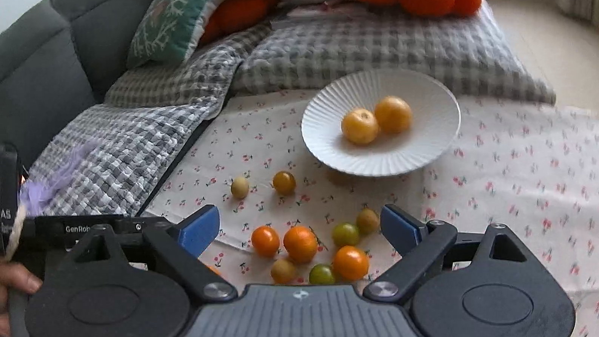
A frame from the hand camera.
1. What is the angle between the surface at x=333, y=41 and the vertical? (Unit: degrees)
82
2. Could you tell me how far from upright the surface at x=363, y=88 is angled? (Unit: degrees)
63
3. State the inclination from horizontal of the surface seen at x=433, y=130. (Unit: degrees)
32
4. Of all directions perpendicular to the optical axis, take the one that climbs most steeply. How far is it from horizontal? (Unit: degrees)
43
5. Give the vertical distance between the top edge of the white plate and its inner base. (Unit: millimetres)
35
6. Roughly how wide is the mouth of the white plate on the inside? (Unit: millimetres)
196
